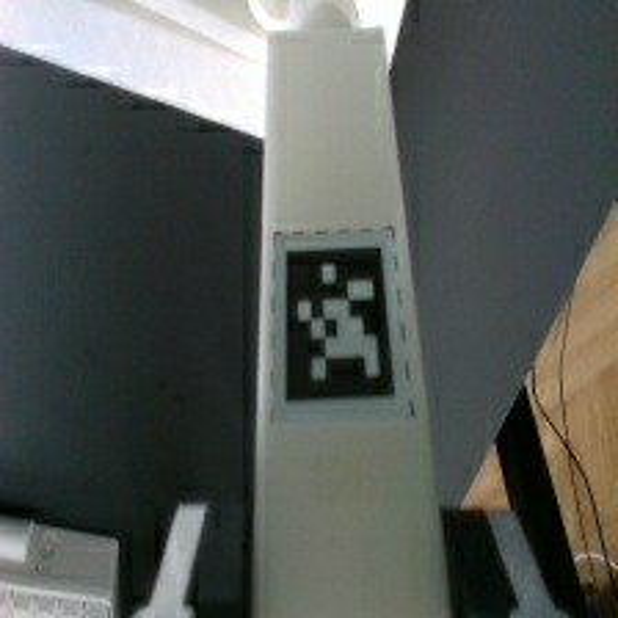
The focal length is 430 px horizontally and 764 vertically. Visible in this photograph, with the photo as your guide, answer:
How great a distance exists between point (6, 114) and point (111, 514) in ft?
0.722

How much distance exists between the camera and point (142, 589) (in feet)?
1.428

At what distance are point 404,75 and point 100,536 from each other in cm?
34.1

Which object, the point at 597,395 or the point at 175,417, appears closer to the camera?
the point at 175,417

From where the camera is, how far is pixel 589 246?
0.924 ft

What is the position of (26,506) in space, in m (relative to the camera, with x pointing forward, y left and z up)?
(0.365, 0.240, -0.095)

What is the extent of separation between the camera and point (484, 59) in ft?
0.742

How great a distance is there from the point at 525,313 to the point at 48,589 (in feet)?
1.296

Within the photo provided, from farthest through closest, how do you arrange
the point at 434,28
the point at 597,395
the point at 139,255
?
the point at 597,395 > the point at 139,255 > the point at 434,28

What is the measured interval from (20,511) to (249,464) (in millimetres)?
196

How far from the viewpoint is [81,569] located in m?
0.377

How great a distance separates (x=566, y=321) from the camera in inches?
53.47

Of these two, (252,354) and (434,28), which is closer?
(434,28)

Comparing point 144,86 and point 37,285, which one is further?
point 37,285

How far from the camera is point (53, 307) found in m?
0.277

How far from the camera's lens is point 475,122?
0.241 metres

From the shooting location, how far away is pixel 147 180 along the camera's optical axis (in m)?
0.243

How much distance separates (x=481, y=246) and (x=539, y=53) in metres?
0.073

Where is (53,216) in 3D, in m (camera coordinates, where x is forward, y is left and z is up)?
(0.249, 0.148, 0.028)

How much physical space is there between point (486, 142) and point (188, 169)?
0.548 ft

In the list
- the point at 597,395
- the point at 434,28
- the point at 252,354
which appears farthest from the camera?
the point at 597,395

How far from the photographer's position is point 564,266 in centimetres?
28.7

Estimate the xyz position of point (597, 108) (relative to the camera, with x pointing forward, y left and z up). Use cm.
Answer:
(24.1, -15.7, 6.1)
